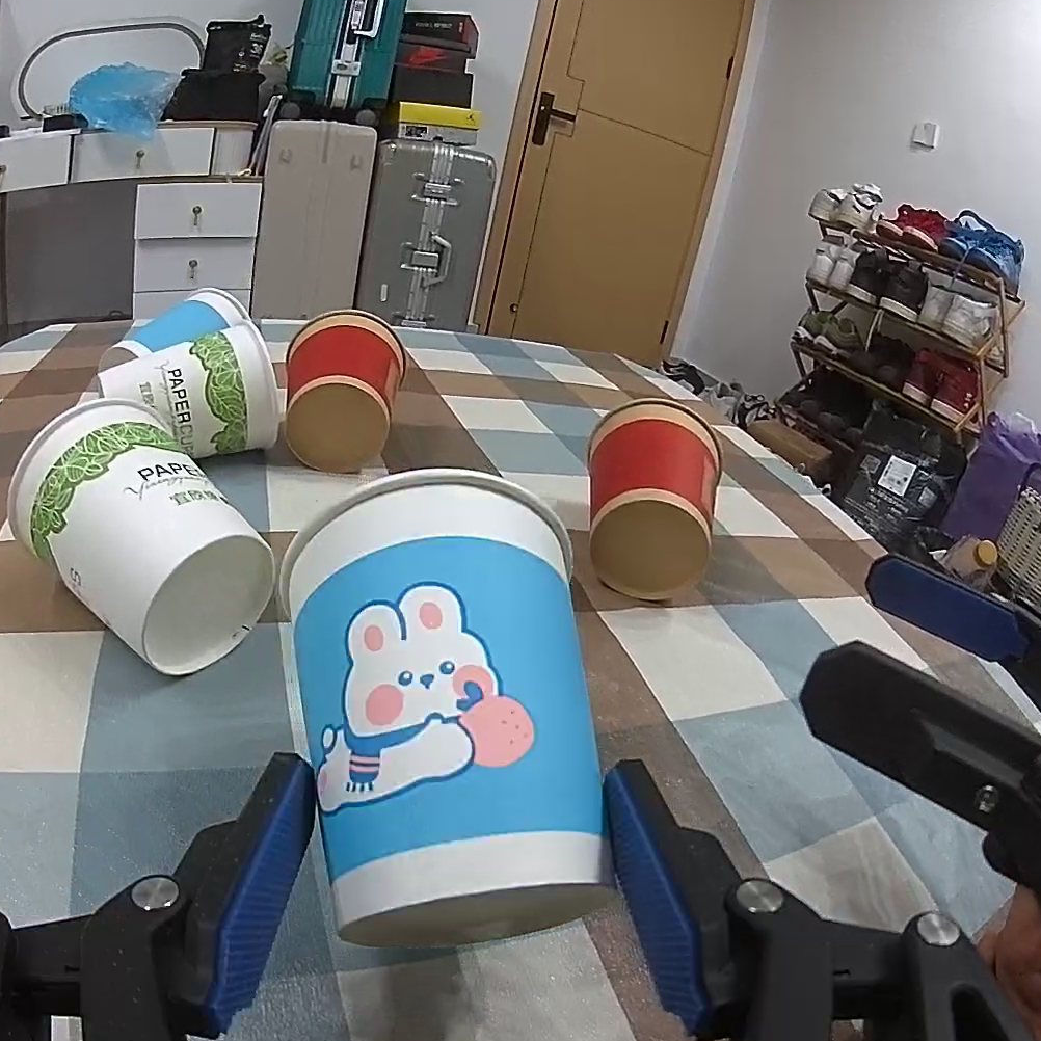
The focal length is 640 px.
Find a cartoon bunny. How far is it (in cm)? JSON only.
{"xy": [419, 670], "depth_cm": 11.9}
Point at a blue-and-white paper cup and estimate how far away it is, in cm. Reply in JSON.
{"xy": [424, 591], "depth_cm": 12.8}
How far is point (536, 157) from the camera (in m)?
2.11
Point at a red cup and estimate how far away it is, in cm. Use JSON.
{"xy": [656, 459], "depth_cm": 30.6}
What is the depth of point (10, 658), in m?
0.21
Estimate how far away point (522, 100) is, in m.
1.93
